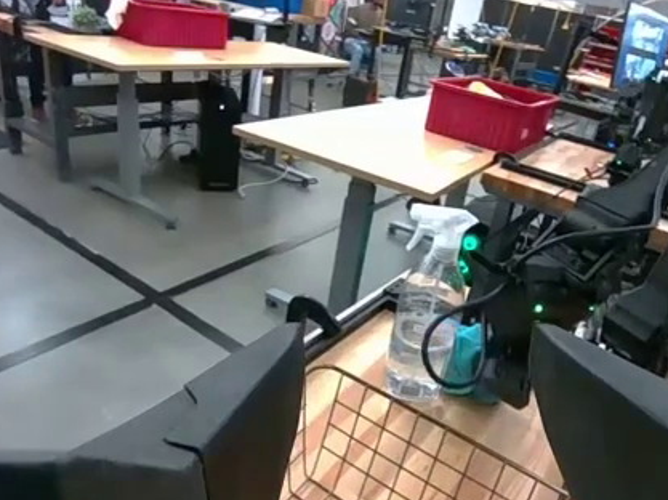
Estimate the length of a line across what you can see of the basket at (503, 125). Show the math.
Actual span ~ 50.9 cm
Edge pixels: (431, 100), (545, 128)
Apparent span = sqrt((545 - 431)**2 + (128 - 100)**2) = 117 px
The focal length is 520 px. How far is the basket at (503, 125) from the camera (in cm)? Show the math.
Depth = focal length * actual span / apparent span = 520 * 50.9 / 117 = 226.2 cm
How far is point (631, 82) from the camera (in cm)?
296.0
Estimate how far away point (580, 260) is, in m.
0.512
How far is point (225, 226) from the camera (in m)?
3.096
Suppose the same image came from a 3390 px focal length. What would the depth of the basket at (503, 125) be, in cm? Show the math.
Depth = focal length * actual span / apparent span = 3390 * 50.9 / 117 = 1474.8 cm
